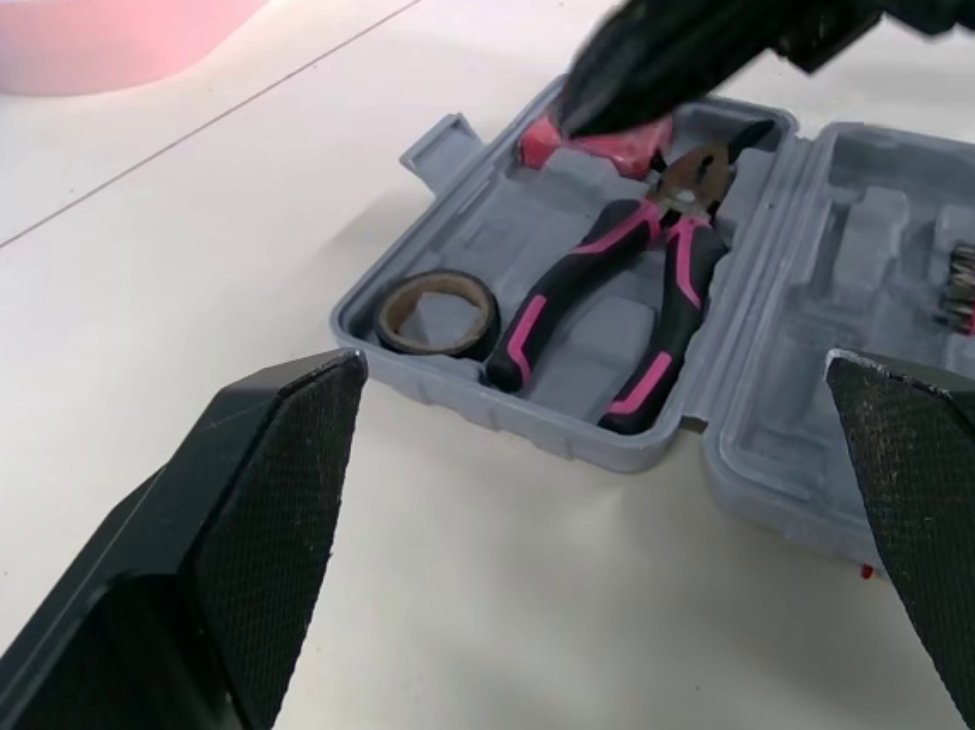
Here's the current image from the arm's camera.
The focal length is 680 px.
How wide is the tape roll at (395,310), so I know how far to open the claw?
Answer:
The span of the tape roll at (395,310) from edge to edge is 0.043 m.
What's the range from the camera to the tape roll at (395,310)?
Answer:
The z-distance from the camera to the tape roll at (395,310) is 0.240 m.
